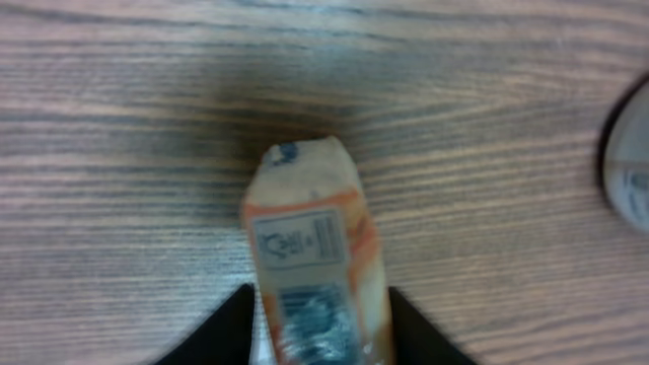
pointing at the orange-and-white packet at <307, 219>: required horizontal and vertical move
0.2 centimeters left / 3.8 centimeters up
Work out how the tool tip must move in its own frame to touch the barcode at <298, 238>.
0.4 centimeters left / 3.4 centimeters up / 1.8 centimeters back
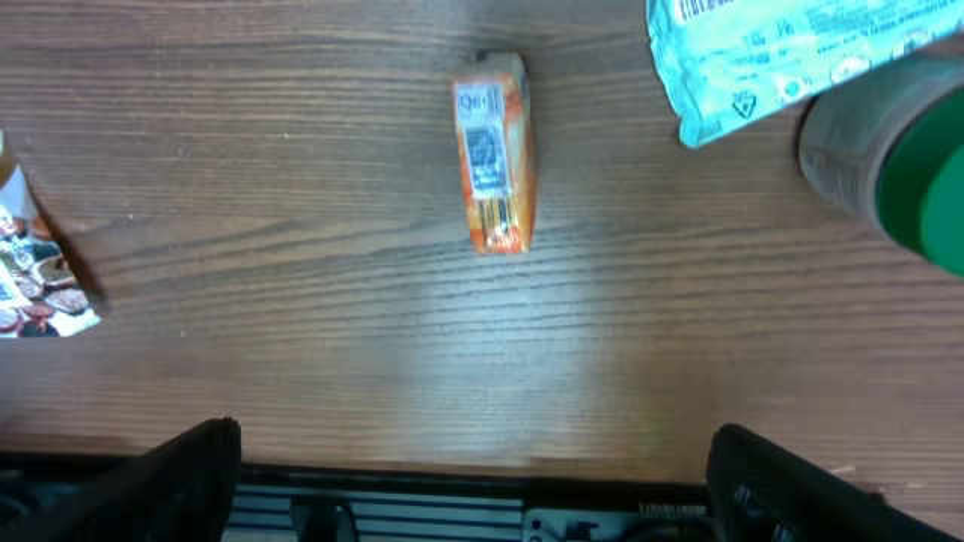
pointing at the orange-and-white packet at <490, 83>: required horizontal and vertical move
0.4 centimeters right / 5.9 centimeters up
